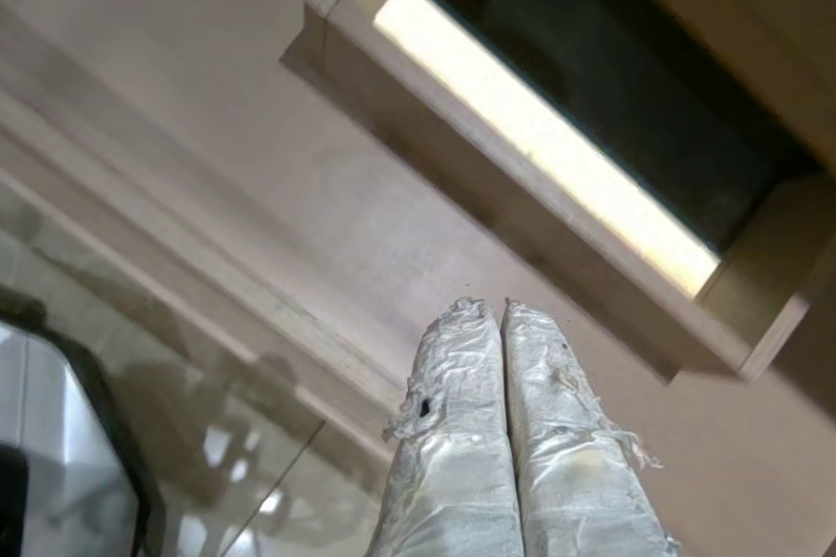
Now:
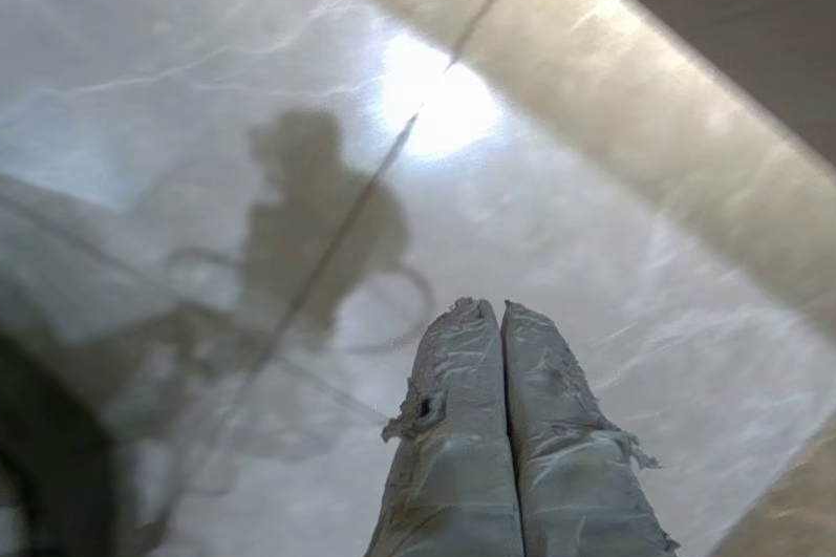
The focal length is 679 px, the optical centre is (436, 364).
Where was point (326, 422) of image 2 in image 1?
[349, 510]
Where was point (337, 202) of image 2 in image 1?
hidden
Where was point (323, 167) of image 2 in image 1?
hidden
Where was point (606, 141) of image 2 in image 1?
hidden
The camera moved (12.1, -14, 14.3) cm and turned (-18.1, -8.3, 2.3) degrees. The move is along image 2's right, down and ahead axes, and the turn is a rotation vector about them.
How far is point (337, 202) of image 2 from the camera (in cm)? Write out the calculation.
Same point in image 1: hidden, so can't triangulate
Depth ≈ 57.8 cm
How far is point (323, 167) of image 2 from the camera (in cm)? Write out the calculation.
Same point in image 1: hidden, so can't triangulate
Depth ≈ 56.8 cm
